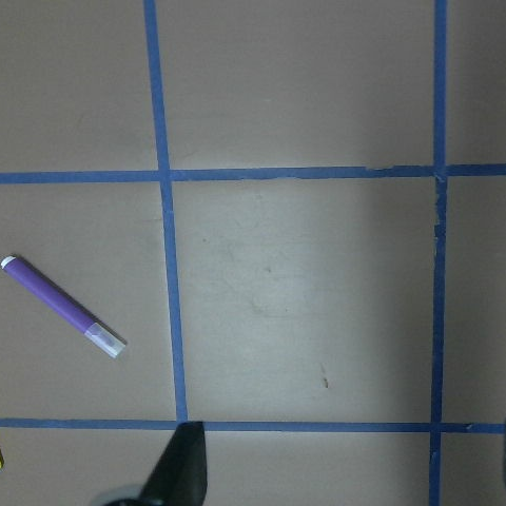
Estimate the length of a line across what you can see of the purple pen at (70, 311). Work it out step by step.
Physical span ≈ 13.2 cm
Endpoints: (5, 258), (120, 352)
Span in pixels = √((120 - 5)² + (352 - 258)²) = 149 px
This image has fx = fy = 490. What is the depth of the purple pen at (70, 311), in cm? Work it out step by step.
Distance from the camera = focal length × physical span / span in pixels = 490 × 13.2 / 149 = 43.4 cm
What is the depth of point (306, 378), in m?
0.460
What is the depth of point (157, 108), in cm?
42.1
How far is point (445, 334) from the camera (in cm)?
44.6
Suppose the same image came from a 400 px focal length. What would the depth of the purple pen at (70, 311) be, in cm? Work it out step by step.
Distance from the camera = focal length × physical span / span in pixels = 400 × 13.2 / 149 = 35.4 cm
